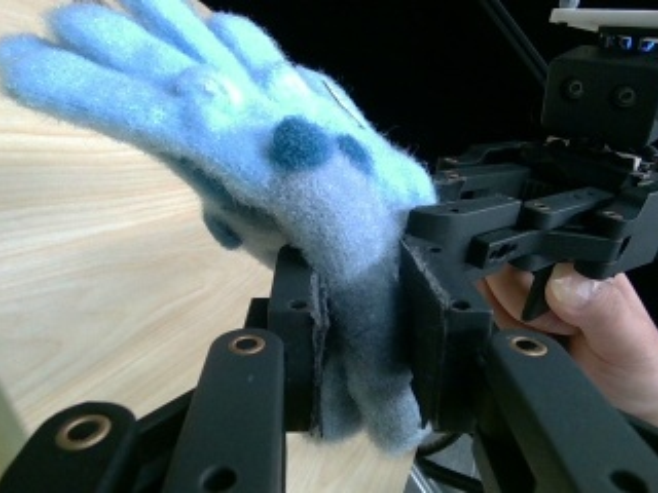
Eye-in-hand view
**Question:** At what distance from the camera does the spot at pixel 54,426 appear in cm? A rough figure will do. Return JSON.
**Answer:** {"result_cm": 6}

**Question:** At what distance from the camera does the spot at pixel 161,216 appear in cm? A rough figure will do. Return JSON.
**Answer:** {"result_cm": 33}

**Question:** At what distance from the camera does the spot at pixel 68,161 appear in cm? A rough figure will do. Return JSON.
**Answer:** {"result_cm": 29}

**Question:** At what distance from the camera does the spot at pixel 360,313 appear in cm? A rough figure will do. Return JSON.
**Answer:** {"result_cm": 9}

**Question:** At what distance from the camera does the spot at pixel 371,311 appear in cm? A rough figure will do. Return JSON.
**Answer:** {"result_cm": 9}

